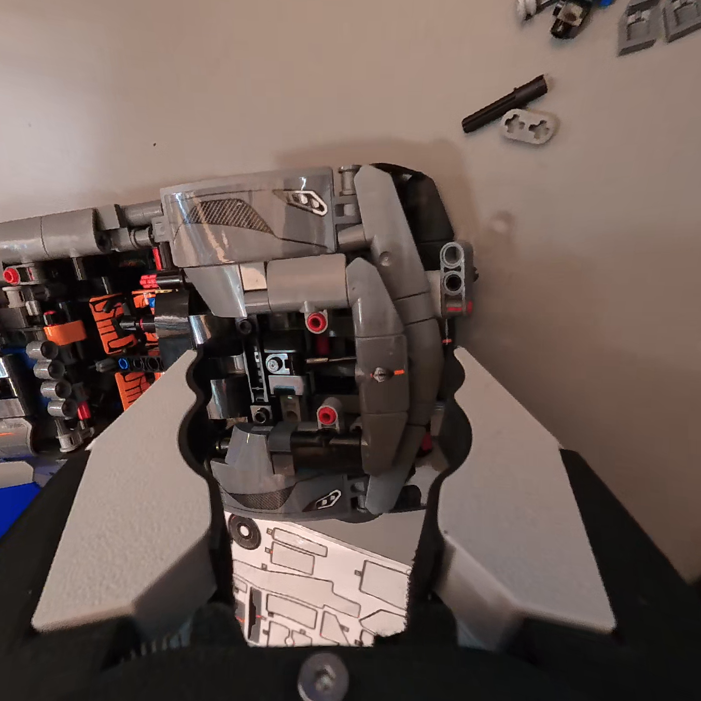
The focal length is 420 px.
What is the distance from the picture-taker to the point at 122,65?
0.177 meters

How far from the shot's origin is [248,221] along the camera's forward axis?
12.7cm

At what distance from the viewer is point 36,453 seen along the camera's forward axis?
6.74 inches

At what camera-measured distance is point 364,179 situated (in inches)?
4.90

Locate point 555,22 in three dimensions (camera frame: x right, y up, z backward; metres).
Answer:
(0.055, 0.088, -0.127)

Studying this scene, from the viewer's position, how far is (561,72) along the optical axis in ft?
0.441

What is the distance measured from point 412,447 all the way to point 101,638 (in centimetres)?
10.3

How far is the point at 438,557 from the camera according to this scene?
68 millimetres

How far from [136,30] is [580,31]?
0.158 meters

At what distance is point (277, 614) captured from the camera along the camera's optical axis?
0.238m

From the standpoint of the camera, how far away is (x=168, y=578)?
0.195 ft

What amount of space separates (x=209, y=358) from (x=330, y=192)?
7.1 cm

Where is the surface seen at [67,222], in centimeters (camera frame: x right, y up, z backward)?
(-10.3, 4.5, -15.0)

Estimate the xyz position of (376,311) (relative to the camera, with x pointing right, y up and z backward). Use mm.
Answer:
(6, 10, -121)

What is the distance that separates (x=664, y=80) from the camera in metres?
0.127
